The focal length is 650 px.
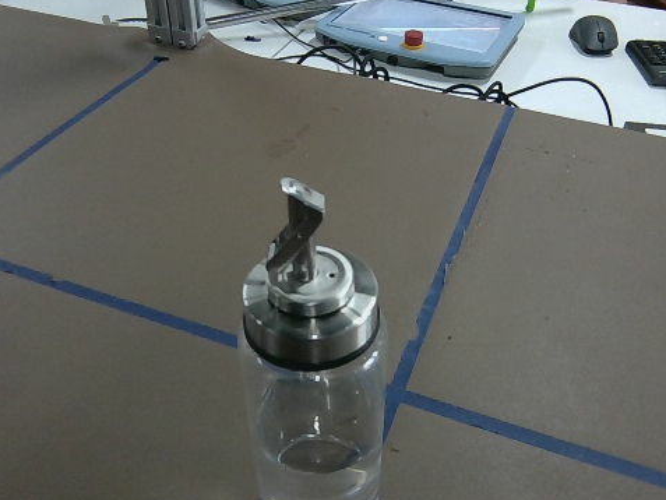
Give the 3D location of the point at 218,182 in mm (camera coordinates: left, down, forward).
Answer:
(101, -60, 573)

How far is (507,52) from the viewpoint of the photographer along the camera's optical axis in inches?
39.61

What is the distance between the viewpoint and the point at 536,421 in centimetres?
39.2

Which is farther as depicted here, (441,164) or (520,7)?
(520,7)

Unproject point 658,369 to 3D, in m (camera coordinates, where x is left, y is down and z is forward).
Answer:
(-0.214, 0.079, 0.422)

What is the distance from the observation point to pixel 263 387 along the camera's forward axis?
0.842 ft

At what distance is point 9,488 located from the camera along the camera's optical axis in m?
0.358

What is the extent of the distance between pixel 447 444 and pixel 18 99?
1.840 feet

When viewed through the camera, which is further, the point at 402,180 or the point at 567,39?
the point at 567,39

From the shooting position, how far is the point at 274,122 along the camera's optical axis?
65.1 cm

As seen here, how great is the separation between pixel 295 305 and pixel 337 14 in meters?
0.913

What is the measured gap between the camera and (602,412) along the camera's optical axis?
39.6 cm

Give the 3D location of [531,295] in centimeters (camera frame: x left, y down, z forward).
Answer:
(-14.6, 3.3, 47.1)

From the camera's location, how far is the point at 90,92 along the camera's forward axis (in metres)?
0.688

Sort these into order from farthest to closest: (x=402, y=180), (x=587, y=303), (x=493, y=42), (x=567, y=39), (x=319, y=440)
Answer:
(x=567, y=39) → (x=493, y=42) → (x=402, y=180) → (x=587, y=303) → (x=319, y=440)

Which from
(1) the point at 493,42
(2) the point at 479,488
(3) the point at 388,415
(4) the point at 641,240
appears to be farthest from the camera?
(1) the point at 493,42

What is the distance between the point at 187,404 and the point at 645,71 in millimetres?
879

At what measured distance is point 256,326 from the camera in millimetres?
242

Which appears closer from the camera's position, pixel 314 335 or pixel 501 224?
pixel 314 335

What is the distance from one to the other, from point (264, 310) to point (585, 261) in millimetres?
341

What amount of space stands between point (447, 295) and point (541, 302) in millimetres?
68

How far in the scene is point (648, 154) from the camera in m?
0.617

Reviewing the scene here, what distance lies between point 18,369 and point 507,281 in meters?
0.339
